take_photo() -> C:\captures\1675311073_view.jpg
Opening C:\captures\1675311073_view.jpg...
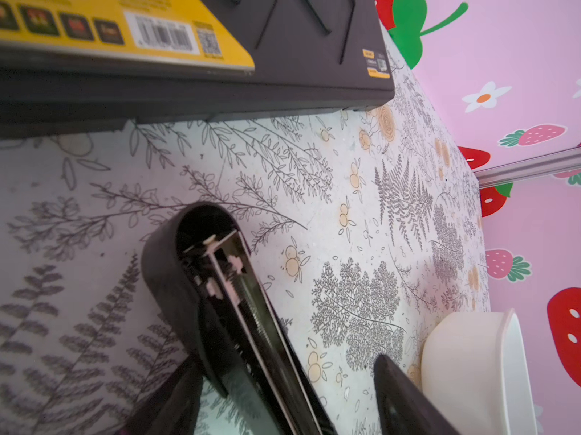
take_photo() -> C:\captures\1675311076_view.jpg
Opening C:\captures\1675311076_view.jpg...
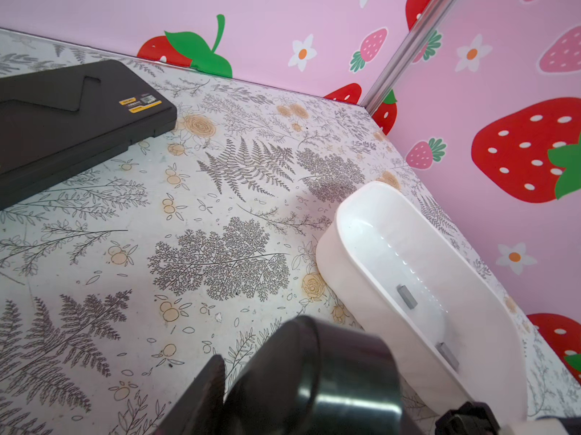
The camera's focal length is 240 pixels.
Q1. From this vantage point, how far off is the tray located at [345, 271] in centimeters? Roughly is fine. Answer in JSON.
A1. {"answer_cm": 24}

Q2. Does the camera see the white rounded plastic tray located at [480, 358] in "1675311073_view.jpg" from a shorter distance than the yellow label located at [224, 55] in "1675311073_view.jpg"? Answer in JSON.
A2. {"answer": false}

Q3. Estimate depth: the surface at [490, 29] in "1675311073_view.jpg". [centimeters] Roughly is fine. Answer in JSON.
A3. {"answer_cm": 32}

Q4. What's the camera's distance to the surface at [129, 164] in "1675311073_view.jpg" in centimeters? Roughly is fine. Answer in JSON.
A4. {"answer_cm": 9}

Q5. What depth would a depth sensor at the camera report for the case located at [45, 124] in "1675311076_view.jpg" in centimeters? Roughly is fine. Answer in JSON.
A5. {"answer_cm": 20}

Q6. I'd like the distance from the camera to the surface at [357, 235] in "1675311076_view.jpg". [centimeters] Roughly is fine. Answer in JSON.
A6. {"answer_cm": 34}

